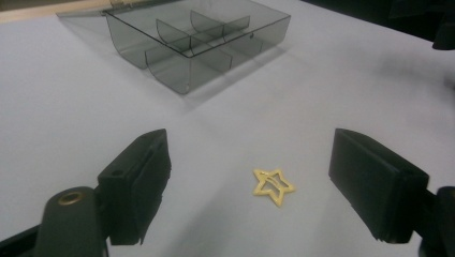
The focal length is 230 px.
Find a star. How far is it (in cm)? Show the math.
Position in the image: (281, 186)
Edges: (255, 187), (294, 187)
Size in the image = 294 - 255 = 39 px
Real size ~ 2.8 cm
Distance = focal length * real size / size in the image = 230 * 2.8 / 39 = 16.5 cm
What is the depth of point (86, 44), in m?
0.269
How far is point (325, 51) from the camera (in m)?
0.336
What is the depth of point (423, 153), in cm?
20.9
